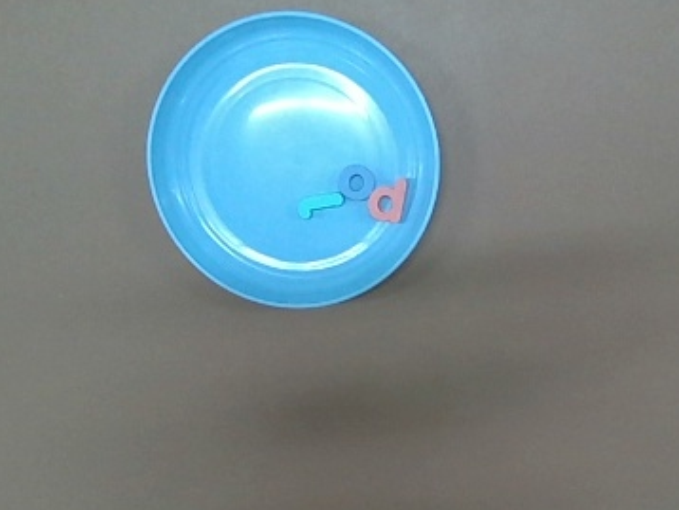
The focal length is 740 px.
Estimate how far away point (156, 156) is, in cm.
49.7
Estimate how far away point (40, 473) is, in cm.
57.7
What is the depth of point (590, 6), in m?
0.50
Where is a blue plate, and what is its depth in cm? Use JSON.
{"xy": [232, 220], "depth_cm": 52.6}
